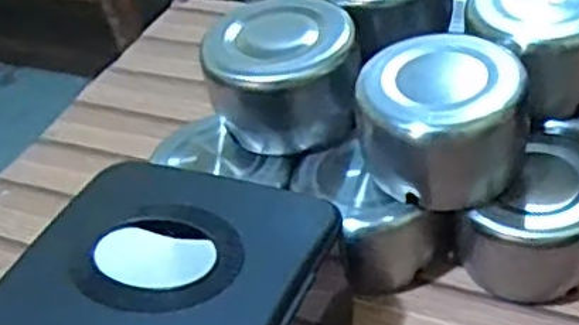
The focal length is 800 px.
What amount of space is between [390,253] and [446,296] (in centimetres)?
3.9

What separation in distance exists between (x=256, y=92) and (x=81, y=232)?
0.368ft

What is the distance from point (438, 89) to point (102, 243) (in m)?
0.168

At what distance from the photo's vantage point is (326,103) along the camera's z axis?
42.6 centimetres

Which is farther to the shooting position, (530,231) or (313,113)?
(313,113)

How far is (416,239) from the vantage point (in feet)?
1.345

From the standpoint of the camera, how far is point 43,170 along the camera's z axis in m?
0.569

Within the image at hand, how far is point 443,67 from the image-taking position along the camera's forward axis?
385mm

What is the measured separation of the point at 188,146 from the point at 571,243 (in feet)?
0.690

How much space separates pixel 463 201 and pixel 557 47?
9.7 centimetres

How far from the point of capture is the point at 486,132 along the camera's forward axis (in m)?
0.367

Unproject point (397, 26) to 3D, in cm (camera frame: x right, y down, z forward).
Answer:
(6.2, -7.8, 46.2)

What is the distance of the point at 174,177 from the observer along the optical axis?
0.406 metres

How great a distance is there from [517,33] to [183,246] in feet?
0.697

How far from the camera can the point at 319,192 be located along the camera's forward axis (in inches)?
16.21

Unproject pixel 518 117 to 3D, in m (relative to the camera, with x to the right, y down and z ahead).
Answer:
(0.109, -0.021, 0.374)

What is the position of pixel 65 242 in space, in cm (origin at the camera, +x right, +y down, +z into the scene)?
(-9.9, 3.7, 37.2)

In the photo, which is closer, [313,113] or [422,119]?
[422,119]

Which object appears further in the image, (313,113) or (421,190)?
(313,113)

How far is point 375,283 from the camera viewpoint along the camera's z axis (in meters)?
0.409

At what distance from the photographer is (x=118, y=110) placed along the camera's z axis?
2.070 ft
